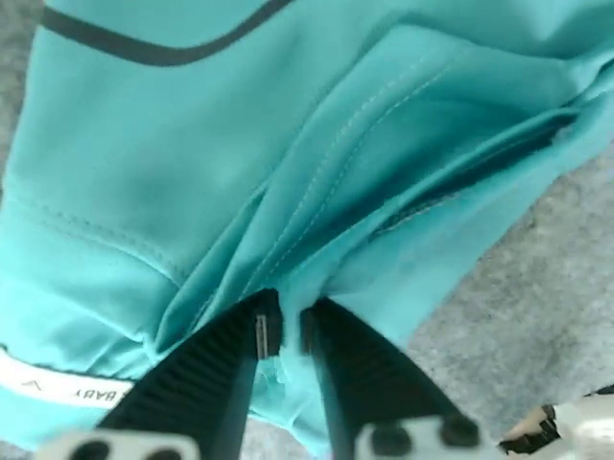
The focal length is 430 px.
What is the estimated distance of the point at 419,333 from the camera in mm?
175

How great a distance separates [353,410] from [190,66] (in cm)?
8.4

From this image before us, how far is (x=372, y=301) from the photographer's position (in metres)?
0.140

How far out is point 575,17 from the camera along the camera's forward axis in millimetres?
117

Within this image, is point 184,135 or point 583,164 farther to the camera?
point 583,164

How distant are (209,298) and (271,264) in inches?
0.82

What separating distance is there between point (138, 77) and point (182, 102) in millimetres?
11

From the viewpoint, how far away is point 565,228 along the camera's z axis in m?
0.161

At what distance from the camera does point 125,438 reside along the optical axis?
0.244 feet

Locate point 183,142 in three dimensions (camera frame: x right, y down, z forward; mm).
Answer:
(-31, -23, 110)

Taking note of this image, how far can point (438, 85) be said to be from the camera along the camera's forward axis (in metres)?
0.118

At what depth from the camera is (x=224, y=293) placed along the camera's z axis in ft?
0.418

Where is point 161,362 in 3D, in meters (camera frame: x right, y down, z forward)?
(-0.032, 0.029, 0.097)

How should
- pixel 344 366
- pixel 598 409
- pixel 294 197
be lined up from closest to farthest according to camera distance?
pixel 344 366 → pixel 294 197 → pixel 598 409

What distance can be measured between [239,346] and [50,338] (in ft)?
0.170

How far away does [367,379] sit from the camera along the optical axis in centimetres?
9.4

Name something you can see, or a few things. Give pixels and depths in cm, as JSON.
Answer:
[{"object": "teal shirt", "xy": [288, 144], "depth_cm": 11.8}]

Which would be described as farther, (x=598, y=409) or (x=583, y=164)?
(x=598, y=409)
